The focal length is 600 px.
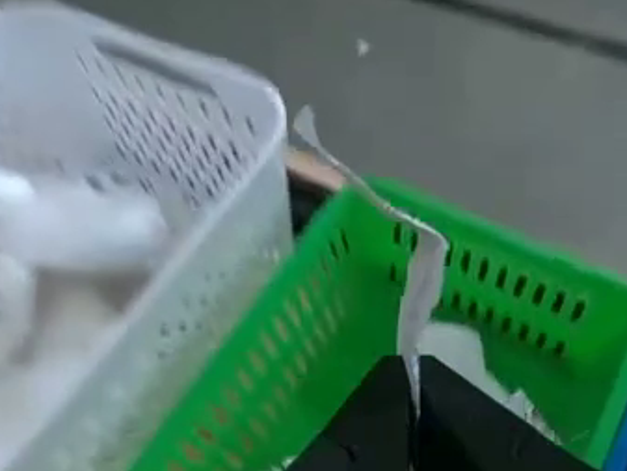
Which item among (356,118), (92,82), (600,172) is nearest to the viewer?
(92,82)

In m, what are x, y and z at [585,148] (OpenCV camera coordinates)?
(0.569, -0.183, 1.237)

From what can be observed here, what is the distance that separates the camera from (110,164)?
30.2 cm

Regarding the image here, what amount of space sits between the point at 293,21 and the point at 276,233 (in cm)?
146.5

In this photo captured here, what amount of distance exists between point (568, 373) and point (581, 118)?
1221mm

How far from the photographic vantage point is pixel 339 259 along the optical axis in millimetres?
222

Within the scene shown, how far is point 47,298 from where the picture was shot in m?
0.22

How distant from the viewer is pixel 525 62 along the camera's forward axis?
55.32 inches

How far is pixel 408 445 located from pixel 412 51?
4.907 feet

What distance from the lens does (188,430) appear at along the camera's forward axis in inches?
7.05

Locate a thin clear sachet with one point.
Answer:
[421,282]

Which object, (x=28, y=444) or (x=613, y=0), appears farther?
(x=613, y=0)

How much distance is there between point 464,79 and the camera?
139.6cm

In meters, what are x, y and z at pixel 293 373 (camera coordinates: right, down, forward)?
(-0.007, 0.050, 0.219)

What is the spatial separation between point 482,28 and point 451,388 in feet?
5.10

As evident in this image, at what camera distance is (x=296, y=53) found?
151.2cm

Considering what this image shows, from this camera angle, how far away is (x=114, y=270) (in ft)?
0.70

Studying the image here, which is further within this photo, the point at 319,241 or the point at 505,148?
the point at 505,148
